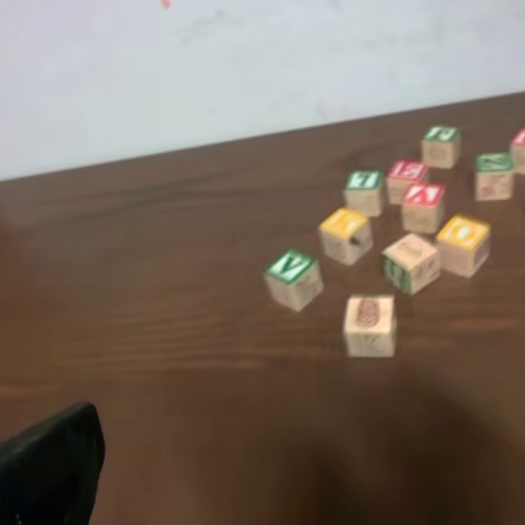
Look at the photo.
### Suppose you drive the end effector forward by 10 centimetres. Would you still come up short of the plain wooden block at pixel column 369, row 324? Write 1 for yes and 0 for no.
1

### Tell me whether the plain wooden block at pixel column 369, row 324 sits left of the fingers. Write 1 for yes and 0 for no.
0

### Tell me the sideways distance I'd have to cover to line up with the green block at pixel column 292, row 277. In cm, please. Reply in plain English.
About 2.5 centimetres left.

### How far must I push the gripper forward so the fingertips line up with the green block at pixel column 292, row 277? In cm, please. Reply in plain English.
The green block at pixel column 292, row 277: 23.8 centimetres.

